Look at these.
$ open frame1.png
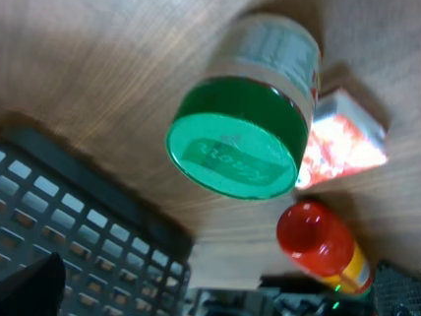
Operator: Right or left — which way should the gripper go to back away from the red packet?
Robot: left
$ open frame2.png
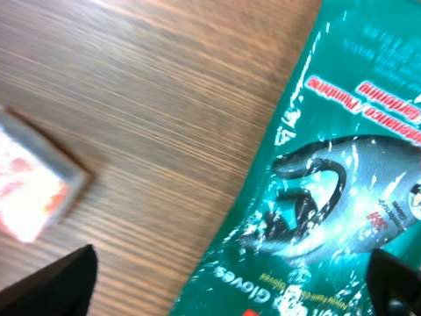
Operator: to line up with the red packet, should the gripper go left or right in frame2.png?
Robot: left
